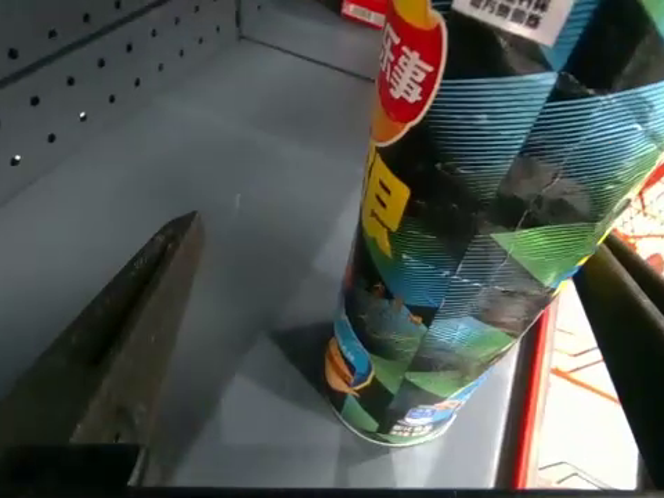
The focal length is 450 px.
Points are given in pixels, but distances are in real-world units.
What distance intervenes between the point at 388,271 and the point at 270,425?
0.101 metres

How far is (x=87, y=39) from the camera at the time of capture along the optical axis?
265 mm

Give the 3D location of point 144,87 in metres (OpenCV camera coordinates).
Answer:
(-0.128, -0.111, 0.314)

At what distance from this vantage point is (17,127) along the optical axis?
0.791 feet

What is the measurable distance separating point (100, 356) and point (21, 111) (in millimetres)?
221

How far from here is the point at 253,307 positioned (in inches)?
8.52

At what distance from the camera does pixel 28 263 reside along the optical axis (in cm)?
21.6

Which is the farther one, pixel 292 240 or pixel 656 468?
pixel 292 240

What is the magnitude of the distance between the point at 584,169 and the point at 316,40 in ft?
1.254

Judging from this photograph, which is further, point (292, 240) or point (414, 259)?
point (292, 240)

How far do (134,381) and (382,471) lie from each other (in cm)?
12.1

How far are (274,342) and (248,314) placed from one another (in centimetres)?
1.9

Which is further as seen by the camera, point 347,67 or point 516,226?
point 347,67

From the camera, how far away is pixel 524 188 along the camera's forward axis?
0.267ft

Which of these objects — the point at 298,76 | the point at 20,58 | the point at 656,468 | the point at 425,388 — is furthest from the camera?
the point at 298,76

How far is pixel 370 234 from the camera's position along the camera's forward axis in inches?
4.49

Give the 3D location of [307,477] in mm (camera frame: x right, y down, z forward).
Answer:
(-9, 85, 167)

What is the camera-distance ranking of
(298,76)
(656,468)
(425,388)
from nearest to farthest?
(656,468) < (425,388) < (298,76)

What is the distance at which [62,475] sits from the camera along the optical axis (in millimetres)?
61

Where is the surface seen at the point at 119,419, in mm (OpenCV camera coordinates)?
(-36, 29, 77)

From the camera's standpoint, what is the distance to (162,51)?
320 millimetres

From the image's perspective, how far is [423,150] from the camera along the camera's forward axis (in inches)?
3.43

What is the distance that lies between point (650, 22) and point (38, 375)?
10.5 cm
